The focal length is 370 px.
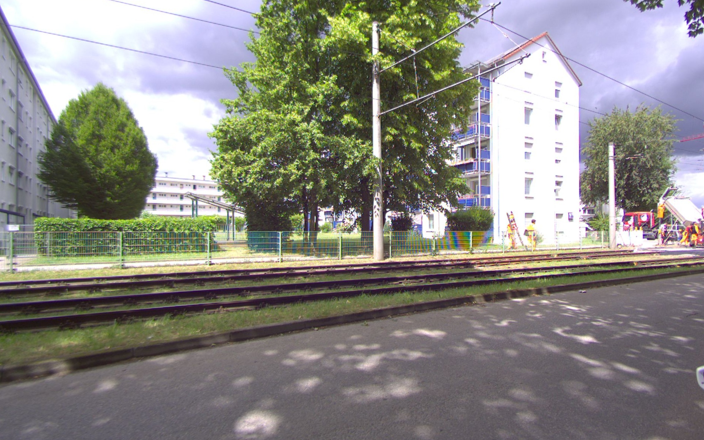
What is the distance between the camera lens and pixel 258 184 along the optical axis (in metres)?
15.6

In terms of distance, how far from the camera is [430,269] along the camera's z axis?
12.1 metres

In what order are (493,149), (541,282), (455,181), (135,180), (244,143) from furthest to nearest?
1. (135,180)
2. (493,149)
3. (455,181)
4. (244,143)
5. (541,282)

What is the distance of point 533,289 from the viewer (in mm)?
7796

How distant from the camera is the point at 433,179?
2053 centimetres

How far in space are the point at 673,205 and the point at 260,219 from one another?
1580 inches

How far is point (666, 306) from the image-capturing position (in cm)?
656

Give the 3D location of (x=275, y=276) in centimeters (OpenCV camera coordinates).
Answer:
(-211, 150, 1027)

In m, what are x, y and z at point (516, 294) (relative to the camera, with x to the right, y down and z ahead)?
(3.27, 1.43, 7.31)

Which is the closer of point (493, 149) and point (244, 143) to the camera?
point (244, 143)

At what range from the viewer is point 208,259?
41.4 ft

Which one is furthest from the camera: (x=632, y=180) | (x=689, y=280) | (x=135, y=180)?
(x=632, y=180)

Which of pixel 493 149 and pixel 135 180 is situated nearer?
pixel 493 149

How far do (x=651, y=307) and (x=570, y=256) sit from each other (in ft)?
39.4

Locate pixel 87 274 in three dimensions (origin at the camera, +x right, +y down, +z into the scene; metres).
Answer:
(-6.84, 1.36, 9.65)

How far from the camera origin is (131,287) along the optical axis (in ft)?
27.9

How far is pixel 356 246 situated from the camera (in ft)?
60.6

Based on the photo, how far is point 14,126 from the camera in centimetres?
2961

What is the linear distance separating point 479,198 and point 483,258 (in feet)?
43.7

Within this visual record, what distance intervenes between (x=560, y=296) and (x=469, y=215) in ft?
53.5

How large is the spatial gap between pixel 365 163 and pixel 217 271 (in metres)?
7.47

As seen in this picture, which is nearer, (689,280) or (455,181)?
(689,280)

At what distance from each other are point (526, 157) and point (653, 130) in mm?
36210
